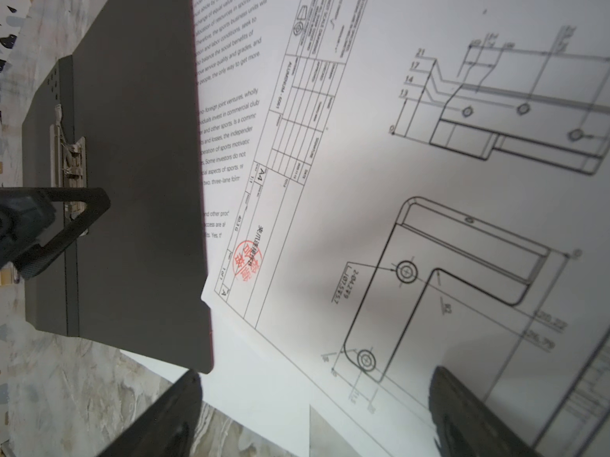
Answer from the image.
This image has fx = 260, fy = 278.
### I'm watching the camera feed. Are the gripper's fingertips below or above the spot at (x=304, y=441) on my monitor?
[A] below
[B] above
[B]

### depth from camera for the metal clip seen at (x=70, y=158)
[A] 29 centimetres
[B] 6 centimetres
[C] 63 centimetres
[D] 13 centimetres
[A]

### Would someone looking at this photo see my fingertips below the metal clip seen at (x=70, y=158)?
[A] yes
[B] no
[A]

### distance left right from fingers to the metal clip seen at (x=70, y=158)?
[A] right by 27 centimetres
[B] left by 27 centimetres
[B]

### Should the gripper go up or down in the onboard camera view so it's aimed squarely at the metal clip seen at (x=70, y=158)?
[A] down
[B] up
[B]

